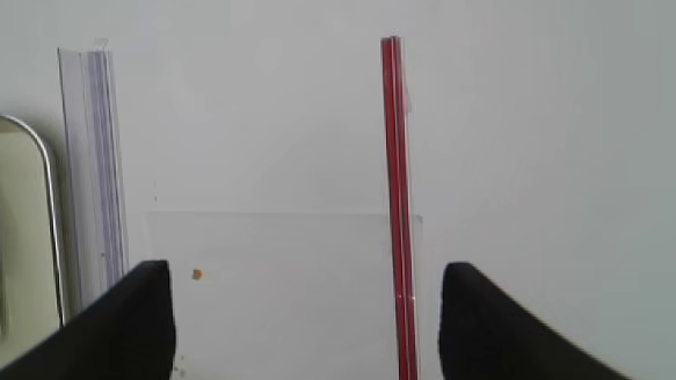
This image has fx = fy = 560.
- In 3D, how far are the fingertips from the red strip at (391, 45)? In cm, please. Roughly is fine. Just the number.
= 22
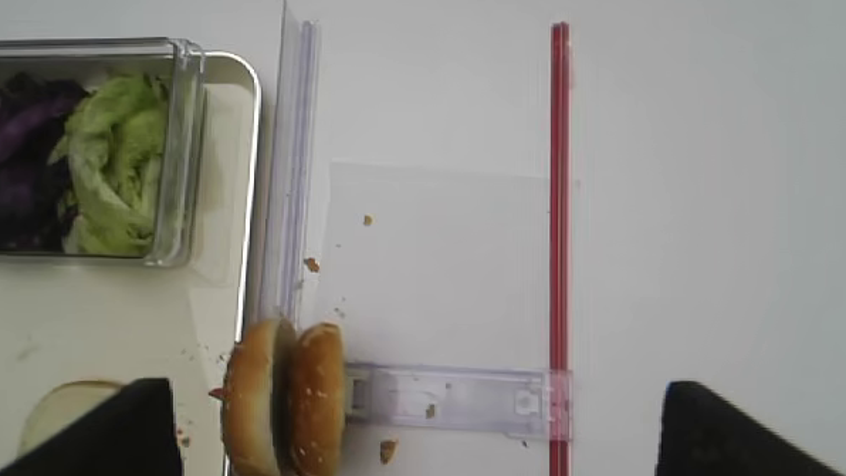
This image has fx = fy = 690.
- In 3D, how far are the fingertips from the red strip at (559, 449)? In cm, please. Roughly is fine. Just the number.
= 30
